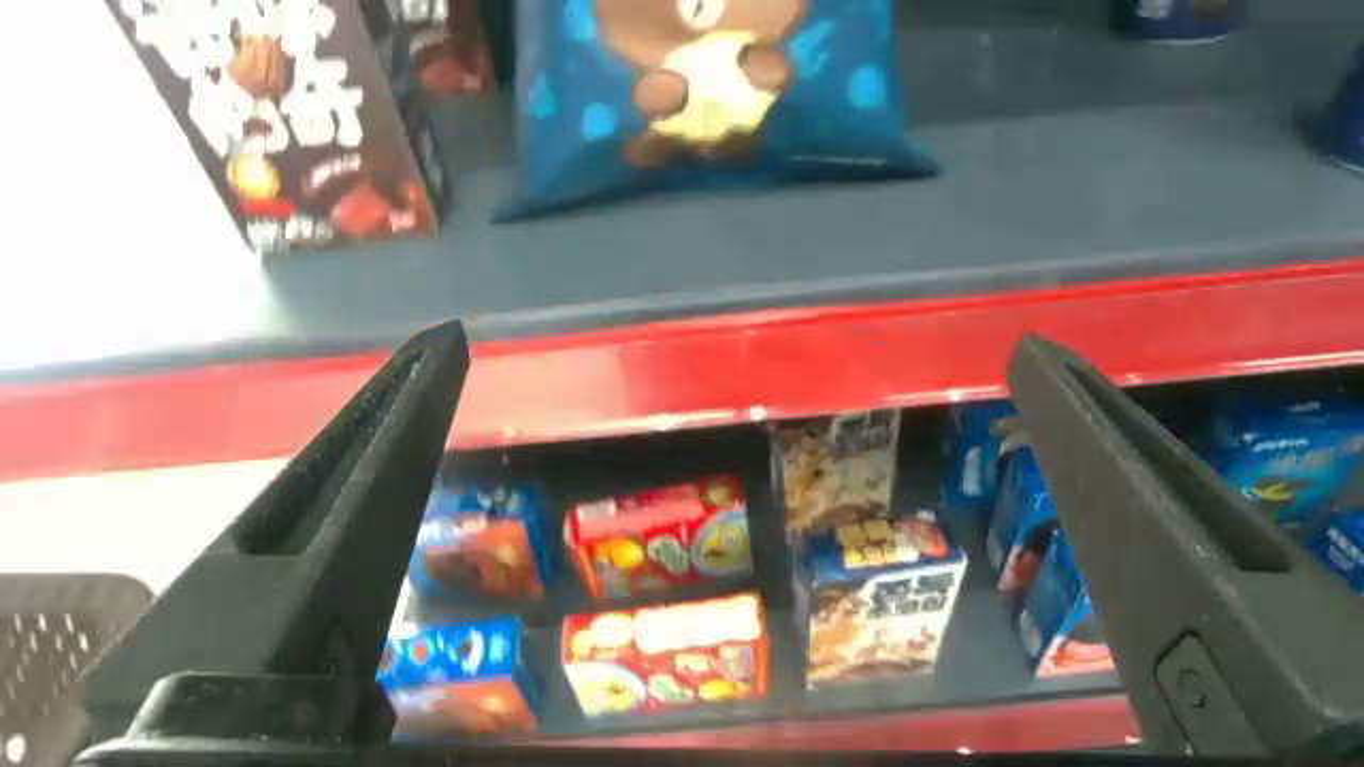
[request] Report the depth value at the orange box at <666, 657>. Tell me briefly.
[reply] The depth at the orange box at <666, 657> is 525 millimeters.
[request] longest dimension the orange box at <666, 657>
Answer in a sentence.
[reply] Lengthwise, the orange box at <666, 657> comes in at around 153 millimeters.
